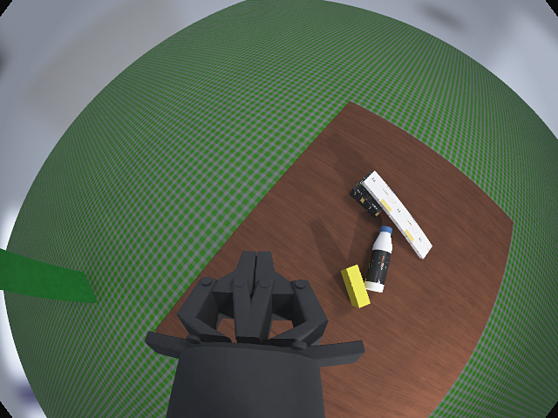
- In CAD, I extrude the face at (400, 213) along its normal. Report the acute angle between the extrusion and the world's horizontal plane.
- 77 deg
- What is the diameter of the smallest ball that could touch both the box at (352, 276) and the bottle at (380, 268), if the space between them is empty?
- 0.7 cm
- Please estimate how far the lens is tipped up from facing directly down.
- 22 deg
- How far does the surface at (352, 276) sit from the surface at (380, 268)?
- 7.1 cm
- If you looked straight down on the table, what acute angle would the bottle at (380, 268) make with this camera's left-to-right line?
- 71 deg
